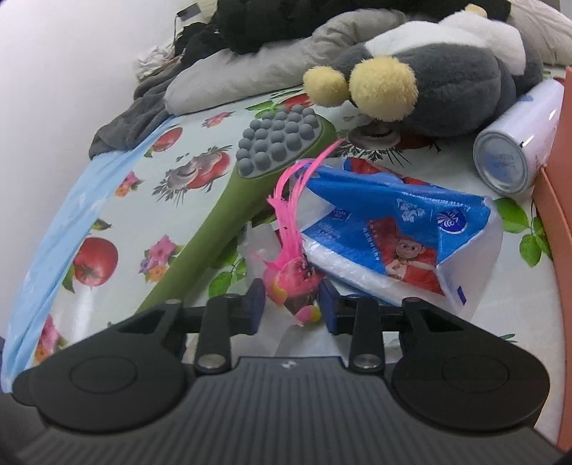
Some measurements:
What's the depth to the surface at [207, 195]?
0.296 meters
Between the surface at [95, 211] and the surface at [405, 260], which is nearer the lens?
the surface at [405, 260]
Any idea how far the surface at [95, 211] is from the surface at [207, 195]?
0.280 meters
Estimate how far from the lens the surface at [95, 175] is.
0.531 meters
